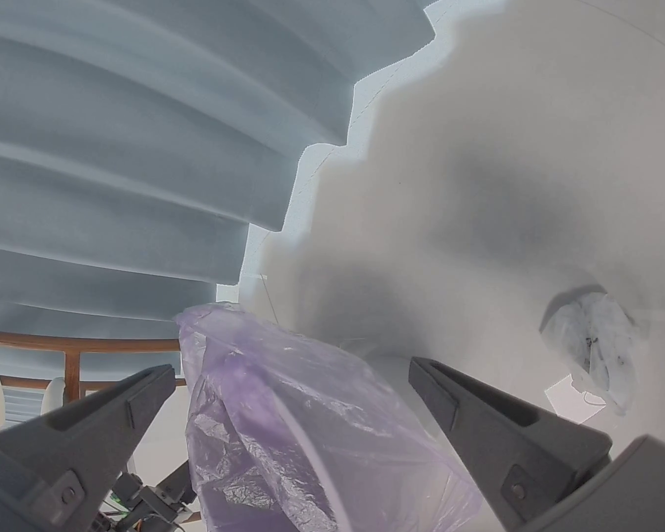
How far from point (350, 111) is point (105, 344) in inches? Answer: 25in
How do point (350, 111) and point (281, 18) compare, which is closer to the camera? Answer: point (281, 18)
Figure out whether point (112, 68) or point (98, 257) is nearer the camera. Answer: point (112, 68)
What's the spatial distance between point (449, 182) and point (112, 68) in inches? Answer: 20in
